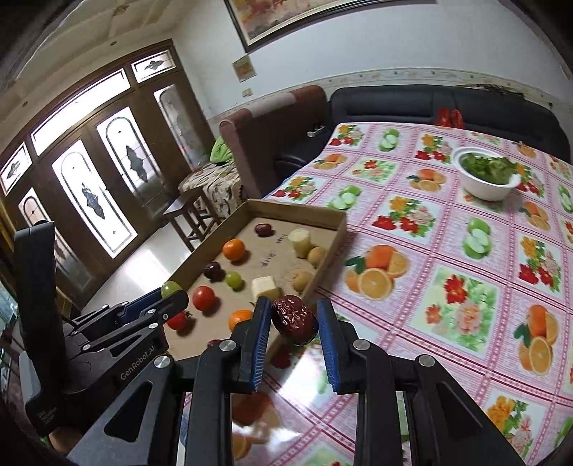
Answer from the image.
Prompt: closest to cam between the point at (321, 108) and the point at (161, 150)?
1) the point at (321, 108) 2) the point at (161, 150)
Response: 1) the point at (321, 108)

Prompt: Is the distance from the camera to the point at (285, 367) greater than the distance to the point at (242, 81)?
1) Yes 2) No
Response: 2) No

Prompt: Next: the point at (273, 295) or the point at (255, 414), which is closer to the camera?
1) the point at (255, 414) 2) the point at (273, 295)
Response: 1) the point at (255, 414)

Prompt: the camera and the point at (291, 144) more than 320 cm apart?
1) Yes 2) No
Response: 2) No

